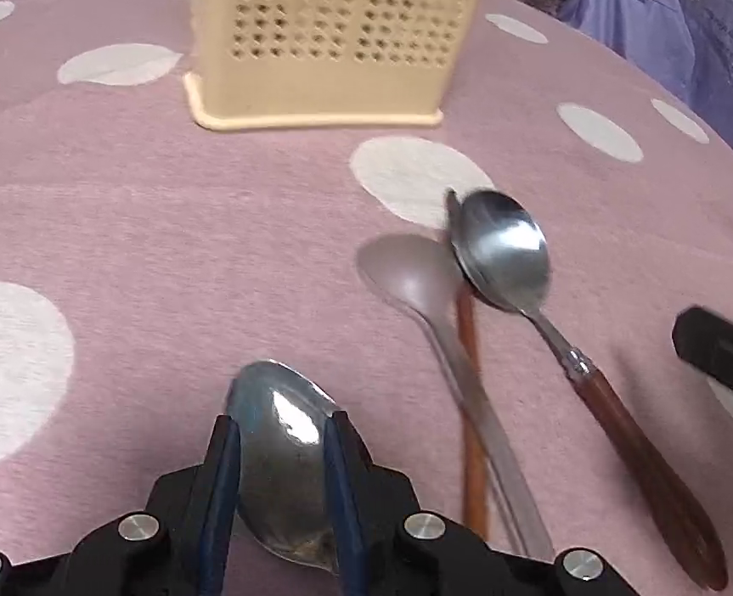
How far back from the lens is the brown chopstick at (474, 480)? 14.1 centimetres
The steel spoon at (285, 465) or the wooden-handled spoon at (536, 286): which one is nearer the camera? the steel spoon
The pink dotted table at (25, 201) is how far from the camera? 16.7 centimetres
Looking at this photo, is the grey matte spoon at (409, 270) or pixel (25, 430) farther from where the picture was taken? the grey matte spoon at (409, 270)
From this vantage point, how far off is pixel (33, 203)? 16.8 centimetres
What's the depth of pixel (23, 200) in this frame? 16.7 centimetres
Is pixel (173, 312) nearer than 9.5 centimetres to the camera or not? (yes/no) no
